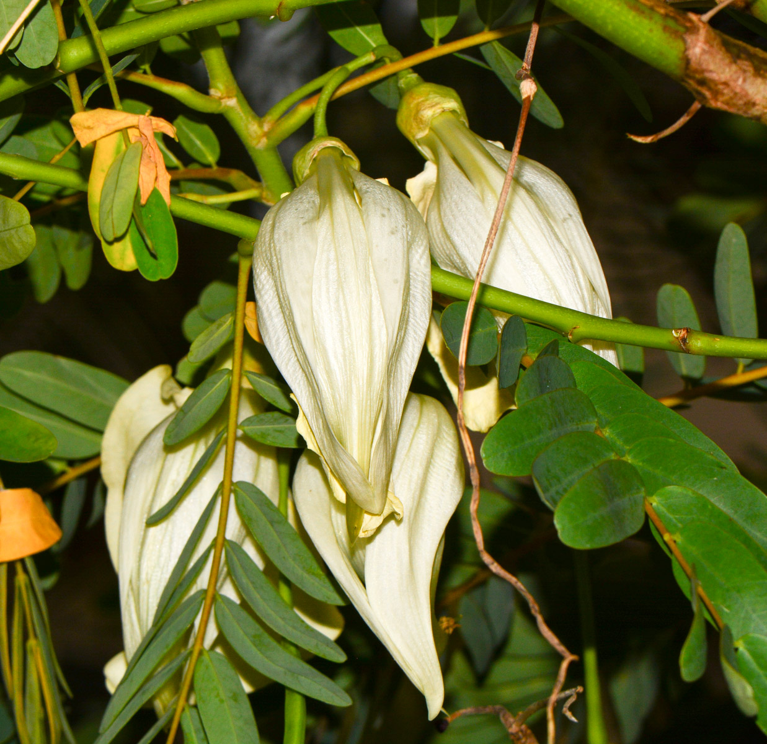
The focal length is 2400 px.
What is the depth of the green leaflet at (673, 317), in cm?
49.8
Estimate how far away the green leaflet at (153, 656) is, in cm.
45.0
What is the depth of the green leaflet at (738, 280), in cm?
49.8
